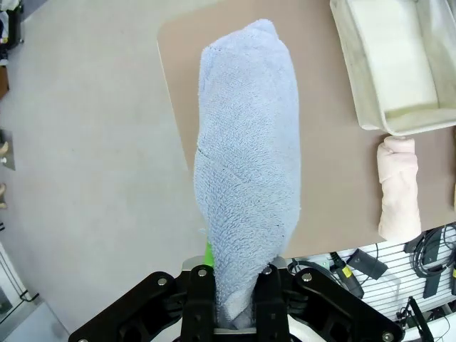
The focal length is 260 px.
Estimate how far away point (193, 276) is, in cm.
10.4
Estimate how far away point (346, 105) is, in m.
0.465
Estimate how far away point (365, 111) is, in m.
0.412
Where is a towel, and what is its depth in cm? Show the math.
Position in the image: (247, 158)
Edge pixels: (194, 173), (300, 173)
Size in pixels = 300 − 194 = 106 px
Physical size ≈ 5.7 cm
Distance from the camera = focal length × physical size ÷ size in pixels = 260 × 5.7 ÷ 106 = 14.0 cm
